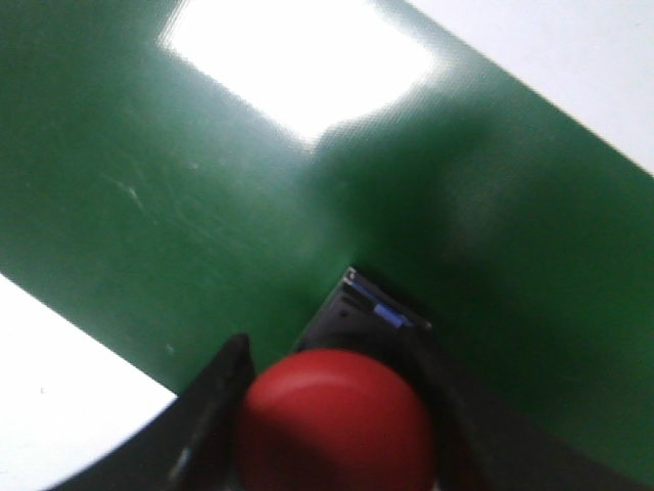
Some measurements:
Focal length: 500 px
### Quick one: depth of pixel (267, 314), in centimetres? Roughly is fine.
approx. 17 cm

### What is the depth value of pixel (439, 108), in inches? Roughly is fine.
approx. 6 in

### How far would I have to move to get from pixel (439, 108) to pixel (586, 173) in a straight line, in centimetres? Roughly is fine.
approx. 5 cm

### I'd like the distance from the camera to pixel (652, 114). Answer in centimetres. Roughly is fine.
approx. 22 cm

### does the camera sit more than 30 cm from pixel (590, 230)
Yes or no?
no

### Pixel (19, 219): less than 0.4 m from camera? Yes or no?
yes

